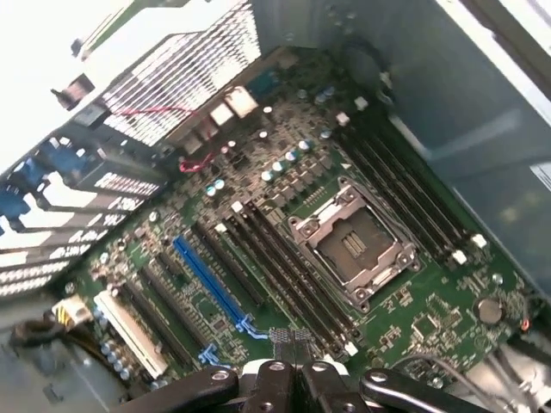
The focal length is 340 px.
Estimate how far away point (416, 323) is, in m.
0.29
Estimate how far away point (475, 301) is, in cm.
28.5
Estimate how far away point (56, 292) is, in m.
0.31
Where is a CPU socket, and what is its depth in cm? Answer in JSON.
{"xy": [353, 240], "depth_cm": 29.3}
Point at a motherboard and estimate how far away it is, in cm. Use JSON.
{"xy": [312, 243], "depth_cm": 28.7}
